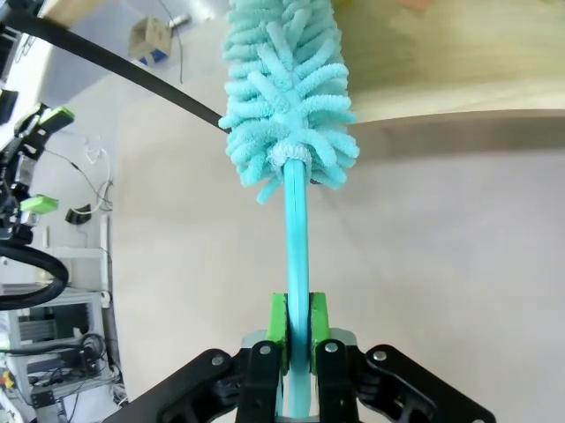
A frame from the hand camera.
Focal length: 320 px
(1) In this picture, how far from the camera is the spot at pixel x=298, y=166?
Solution: around 5.4 inches
(2) Taking depth into account, what's the distance between the spot at pixel x=445, y=340 and the spot at pixel x=347, y=235?
Solution: around 6.8 inches
(3) Quick one: depth of the spot at pixel x=324, y=11?
Solution: around 6.0 inches
(4) Give the depth of the spot at pixel x=347, y=235 relative to the camera.
Solution: around 14.5 inches
(5) checking depth order, the spot at pixel x=222, y=196 or the spot at pixel x=494, y=227 nearer the camera?
Solution: the spot at pixel x=494, y=227
(6) Let me know the depth of the spot at pixel x=445, y=340.
Solution: around 12.3 inches
